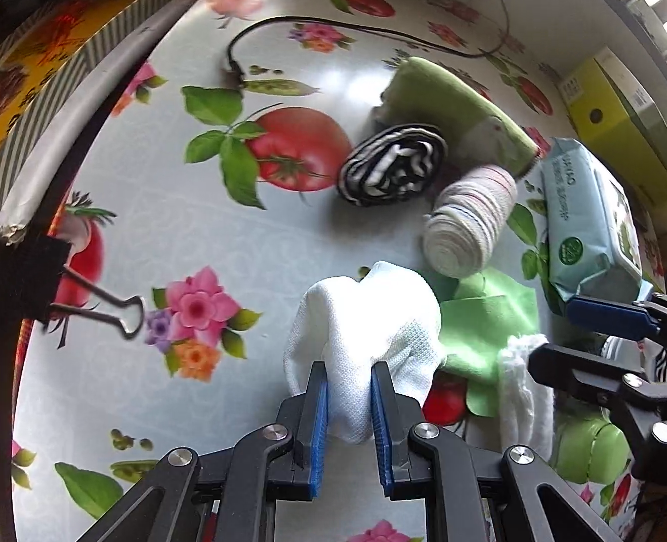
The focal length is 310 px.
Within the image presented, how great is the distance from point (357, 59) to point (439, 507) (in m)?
0.286

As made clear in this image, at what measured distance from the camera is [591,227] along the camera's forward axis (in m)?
0.178

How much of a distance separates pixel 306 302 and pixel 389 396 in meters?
0.051

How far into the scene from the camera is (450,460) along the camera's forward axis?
0.061 m

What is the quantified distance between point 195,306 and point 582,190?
292 millimetres

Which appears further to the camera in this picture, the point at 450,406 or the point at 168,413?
the point at 450,406

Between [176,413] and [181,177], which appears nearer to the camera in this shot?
[176,413]

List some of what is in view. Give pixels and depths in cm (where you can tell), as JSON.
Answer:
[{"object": "yellow-green box", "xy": [622, 120]}, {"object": "white knitted sock", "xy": [364, 328], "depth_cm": 11.5}, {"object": "binder clip", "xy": [100, 307], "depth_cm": 13.2}, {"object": "black cable", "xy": [297, 18]}]

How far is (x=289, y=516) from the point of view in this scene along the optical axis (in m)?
0.128

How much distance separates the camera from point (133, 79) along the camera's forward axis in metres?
0.152

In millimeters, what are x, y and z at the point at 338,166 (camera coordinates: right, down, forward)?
(3, -65, 187)

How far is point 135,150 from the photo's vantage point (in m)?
0.155

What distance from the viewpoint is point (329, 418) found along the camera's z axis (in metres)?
0.107

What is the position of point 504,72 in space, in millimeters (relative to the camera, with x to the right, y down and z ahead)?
(214, -261, 294)

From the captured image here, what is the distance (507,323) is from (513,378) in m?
0.035

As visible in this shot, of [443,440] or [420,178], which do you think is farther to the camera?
[420,178]

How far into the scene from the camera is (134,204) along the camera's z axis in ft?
0.490

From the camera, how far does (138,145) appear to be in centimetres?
15.6
